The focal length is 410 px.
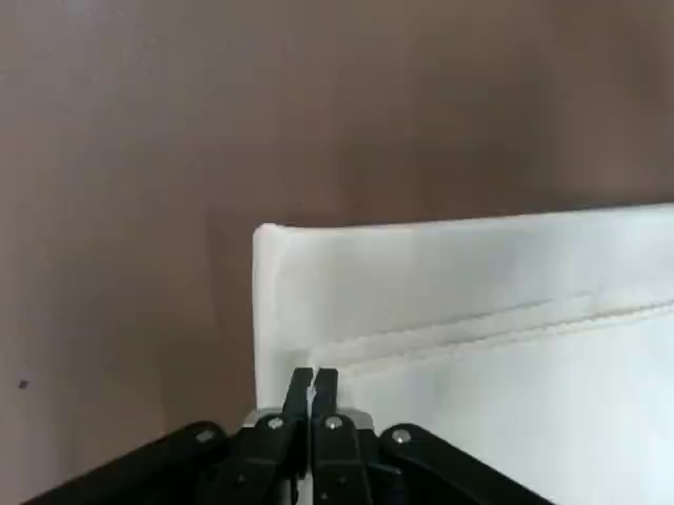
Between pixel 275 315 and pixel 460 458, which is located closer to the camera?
pixel 460 458

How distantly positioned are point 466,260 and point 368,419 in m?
0.10

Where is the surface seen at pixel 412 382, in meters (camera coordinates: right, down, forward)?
(0.034, 0.057, 0.187)

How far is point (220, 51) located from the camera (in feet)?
0.62

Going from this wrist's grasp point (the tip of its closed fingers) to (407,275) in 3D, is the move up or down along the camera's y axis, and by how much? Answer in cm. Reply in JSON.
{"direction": "up", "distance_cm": 4.3}

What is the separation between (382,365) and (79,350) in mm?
132

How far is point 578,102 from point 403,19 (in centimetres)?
10.6

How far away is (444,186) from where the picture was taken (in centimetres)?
20.6

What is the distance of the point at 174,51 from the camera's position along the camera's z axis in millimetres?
186

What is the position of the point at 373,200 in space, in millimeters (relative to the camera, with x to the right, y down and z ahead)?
(17, -28, 199)

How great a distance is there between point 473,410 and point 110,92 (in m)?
0.22

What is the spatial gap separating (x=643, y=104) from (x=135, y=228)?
0.907 feet

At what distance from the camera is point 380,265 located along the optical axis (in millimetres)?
188

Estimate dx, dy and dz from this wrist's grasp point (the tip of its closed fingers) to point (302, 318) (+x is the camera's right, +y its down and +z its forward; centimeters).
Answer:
(-0.7, -2.5, 2.2)

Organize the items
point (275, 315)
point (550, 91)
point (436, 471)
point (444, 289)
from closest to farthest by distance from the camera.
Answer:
point (436, 471) < point (275, 315) < point (444, 289) < point (550, 91)

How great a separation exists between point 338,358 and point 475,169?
117mm

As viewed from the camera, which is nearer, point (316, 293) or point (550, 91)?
point (316, 293)

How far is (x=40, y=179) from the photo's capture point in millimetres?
175

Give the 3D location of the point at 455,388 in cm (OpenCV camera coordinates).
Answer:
(5.6, 6.2, 19.4)

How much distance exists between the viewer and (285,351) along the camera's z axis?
176 mm

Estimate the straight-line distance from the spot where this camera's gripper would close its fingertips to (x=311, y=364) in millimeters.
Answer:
23

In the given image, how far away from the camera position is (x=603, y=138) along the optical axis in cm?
22.3

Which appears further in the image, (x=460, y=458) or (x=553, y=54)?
(x=553, y=54)

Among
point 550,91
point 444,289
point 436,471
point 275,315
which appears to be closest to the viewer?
point 436,471

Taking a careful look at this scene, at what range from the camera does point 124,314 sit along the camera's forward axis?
0.585ft

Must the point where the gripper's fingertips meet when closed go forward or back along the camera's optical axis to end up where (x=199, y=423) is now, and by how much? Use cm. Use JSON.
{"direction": "back", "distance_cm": 4.8}

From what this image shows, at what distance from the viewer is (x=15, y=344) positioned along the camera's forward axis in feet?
0.56
